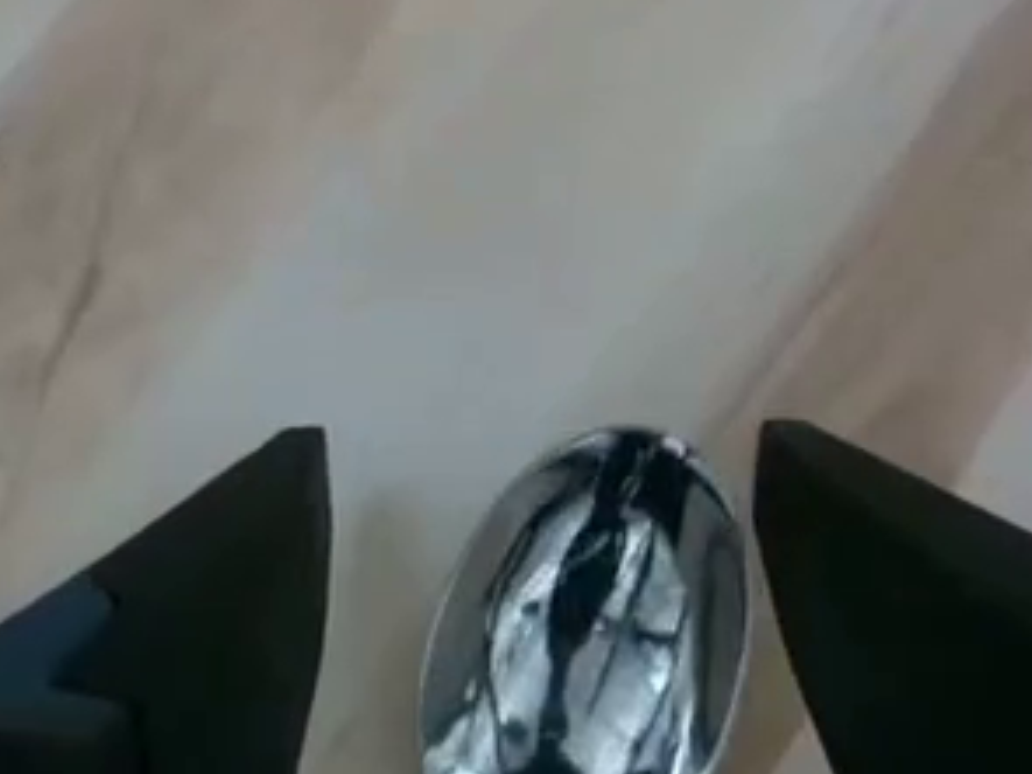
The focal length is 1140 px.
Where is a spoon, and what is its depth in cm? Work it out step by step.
Pixel: (585, 653)
Edges: (425, 661), (743, 661)
Size in the image = 743 - 425 = 318 px
True size ~ 3.5 cm
Depth = focal length * true size / size in the image = 1140 * 3.5 / 318 = 12.5 cm
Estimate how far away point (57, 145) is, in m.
0.156
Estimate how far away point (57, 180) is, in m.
0.155
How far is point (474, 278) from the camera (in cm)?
15.0
